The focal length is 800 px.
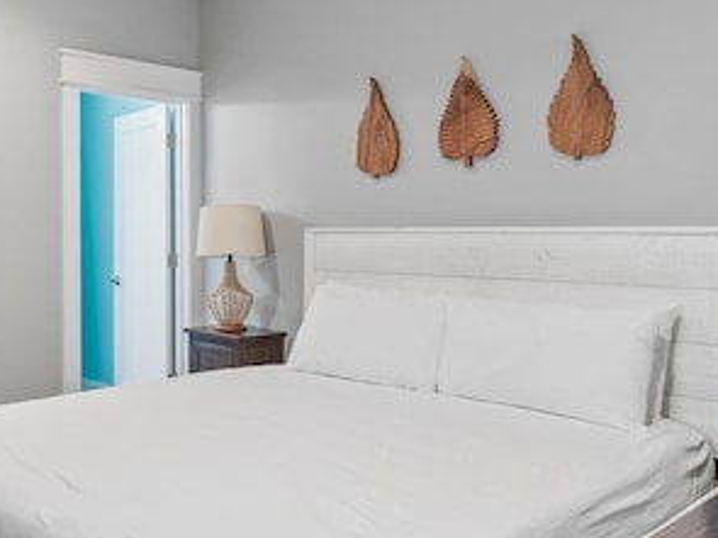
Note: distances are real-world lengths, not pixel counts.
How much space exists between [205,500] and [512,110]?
2.21m

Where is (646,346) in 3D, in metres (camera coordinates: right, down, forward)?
(0.92, 0.25, 2.72)

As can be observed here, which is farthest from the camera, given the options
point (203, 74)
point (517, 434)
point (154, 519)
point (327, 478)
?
point (203, 74)

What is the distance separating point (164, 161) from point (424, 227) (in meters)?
1.99

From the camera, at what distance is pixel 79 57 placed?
13.5ft

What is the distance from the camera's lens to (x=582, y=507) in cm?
205

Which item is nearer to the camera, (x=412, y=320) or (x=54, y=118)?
(x=412, y=320)

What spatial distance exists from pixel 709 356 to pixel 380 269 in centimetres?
149

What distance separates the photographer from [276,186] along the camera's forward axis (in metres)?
4.43

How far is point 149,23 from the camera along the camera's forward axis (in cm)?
452

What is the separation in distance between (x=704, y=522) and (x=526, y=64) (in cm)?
182

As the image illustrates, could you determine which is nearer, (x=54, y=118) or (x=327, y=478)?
(x=327, y=478)

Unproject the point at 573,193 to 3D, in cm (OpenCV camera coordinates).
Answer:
(83, -30, 325)

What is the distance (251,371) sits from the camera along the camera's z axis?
11.5 ft

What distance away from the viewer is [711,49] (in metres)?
2.88

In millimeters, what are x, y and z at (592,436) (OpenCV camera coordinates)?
(697, 506, 2540)

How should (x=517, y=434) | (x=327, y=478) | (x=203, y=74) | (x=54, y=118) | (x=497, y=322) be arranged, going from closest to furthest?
(x=327, y=478) → (x=517, y=434) → (x=497, y=322) → (x=54, y=118) → (x=203, y=74)

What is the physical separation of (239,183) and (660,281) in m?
2.49

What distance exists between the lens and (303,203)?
4.29 m

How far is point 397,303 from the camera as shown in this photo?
11.0 ft

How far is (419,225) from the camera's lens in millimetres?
3786

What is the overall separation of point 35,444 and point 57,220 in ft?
6.87

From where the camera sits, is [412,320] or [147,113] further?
[147,113]
